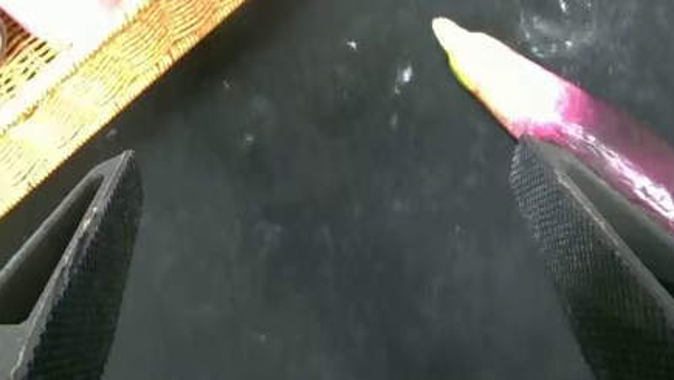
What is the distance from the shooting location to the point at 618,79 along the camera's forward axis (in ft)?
0.966

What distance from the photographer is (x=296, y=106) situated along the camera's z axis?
0.281 metres

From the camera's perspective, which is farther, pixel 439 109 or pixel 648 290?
pixel 439 109

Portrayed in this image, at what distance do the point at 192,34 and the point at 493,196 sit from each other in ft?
0.616

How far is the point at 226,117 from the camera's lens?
10.94 inches

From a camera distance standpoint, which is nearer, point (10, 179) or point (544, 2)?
point (10, 179)

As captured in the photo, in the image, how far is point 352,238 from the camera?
27.1 cm

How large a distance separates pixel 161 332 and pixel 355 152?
0.463ft

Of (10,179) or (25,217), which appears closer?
(10,179)

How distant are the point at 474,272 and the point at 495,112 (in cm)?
8.4

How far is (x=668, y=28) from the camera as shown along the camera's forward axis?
0.987 feet

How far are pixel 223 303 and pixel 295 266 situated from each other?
42mm

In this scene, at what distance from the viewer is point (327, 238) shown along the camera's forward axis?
0.270m

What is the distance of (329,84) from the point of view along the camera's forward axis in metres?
0.284

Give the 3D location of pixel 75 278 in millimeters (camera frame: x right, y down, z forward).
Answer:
(-45, 15, 81)

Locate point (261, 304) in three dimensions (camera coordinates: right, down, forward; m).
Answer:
(-0.040, 0.060, 0.262)

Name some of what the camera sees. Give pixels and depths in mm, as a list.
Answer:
- eggplant (592, 134): 250 mm

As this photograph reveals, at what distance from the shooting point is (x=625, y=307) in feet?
0.277
